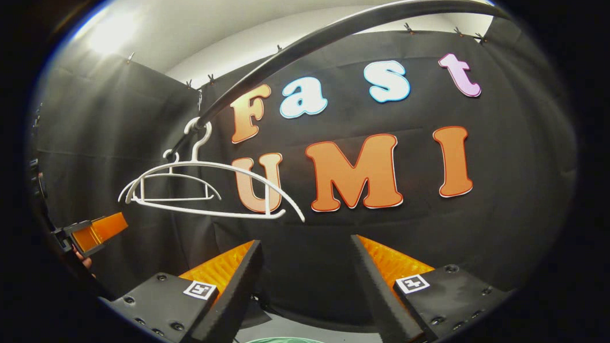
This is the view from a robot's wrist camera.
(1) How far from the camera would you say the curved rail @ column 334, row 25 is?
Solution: 0.112 m
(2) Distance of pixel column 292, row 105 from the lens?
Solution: 0.811 m
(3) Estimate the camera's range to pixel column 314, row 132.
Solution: 0.761 m
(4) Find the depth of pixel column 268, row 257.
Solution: 0.799 m
